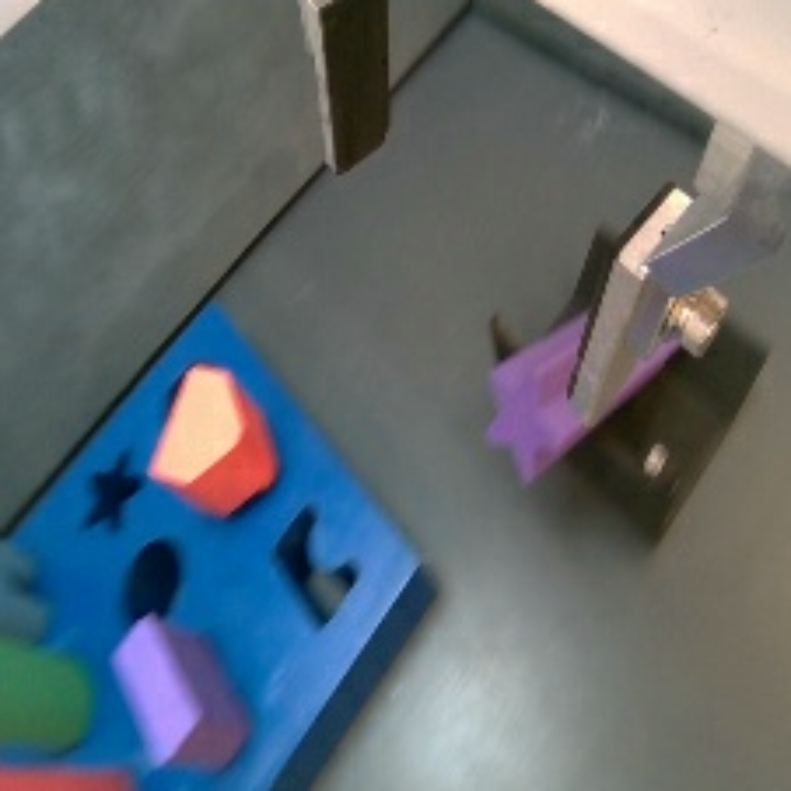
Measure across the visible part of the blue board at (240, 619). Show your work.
Actual size ≈ 24.1 cm
Endpoints: (68, 472), (352, 715)
Apparent size = √((352 − 68)² + (715 − 472)²) = 374 px
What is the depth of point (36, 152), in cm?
42.7
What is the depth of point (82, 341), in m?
0.45
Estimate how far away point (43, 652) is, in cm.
30.3
